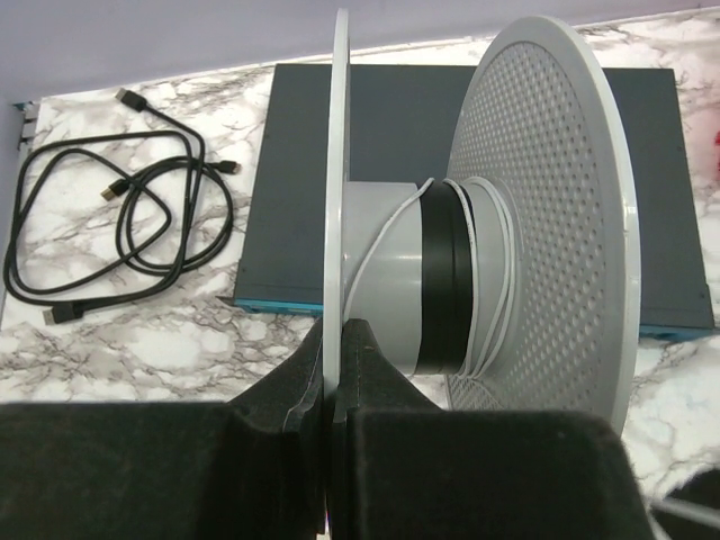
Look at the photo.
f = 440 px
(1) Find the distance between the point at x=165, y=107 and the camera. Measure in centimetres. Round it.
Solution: 56 cm
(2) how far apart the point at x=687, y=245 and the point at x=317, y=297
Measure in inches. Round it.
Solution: 14 in
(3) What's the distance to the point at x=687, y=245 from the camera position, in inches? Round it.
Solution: 16 in
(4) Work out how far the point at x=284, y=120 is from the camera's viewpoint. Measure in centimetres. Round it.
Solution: 49 cm
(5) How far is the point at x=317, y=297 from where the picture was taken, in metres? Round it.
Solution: 0.42 m
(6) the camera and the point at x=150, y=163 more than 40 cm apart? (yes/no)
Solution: yes
